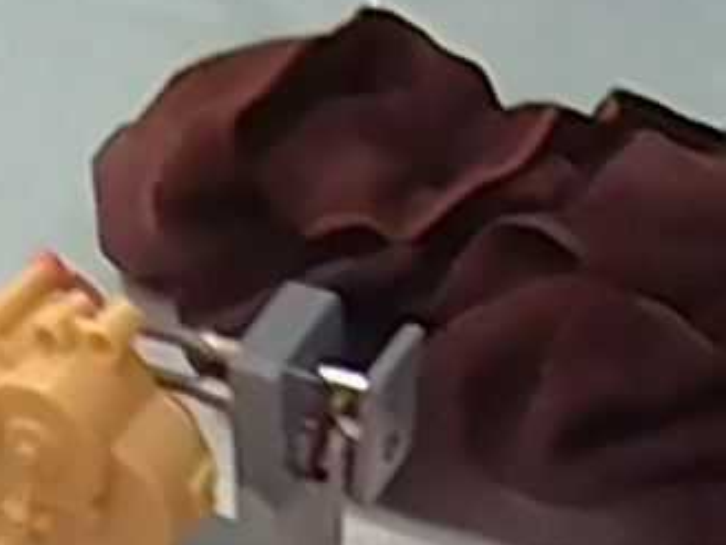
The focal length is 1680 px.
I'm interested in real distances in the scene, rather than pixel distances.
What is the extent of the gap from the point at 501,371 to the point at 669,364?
0.157 feet

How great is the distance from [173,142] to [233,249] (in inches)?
1.50

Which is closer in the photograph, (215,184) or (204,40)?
(215,184)

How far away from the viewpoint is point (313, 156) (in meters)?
0.514

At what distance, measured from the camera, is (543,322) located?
49.7 cm

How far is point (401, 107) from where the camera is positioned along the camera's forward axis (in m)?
0.550

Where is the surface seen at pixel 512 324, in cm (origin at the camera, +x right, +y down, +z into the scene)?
(4.2, 1.5, 49.6)

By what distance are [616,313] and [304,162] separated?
101mm

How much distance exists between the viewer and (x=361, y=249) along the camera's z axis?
0.509 m

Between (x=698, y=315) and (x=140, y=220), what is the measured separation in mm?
168

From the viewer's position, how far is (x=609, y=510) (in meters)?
0.475

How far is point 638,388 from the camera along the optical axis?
0.492 m

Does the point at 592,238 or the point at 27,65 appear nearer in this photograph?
the point at 592,238

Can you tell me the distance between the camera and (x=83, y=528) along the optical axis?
30.9 cm

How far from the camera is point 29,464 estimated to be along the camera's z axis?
300 mm

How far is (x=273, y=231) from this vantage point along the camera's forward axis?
0.507 meters

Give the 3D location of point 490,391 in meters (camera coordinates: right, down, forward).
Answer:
(0.035, 0.033, 0.485)

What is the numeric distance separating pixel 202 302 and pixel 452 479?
109mm

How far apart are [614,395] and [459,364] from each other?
0.145 feet

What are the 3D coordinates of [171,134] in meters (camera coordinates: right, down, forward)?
(-0.058, -0.042, 0.506)
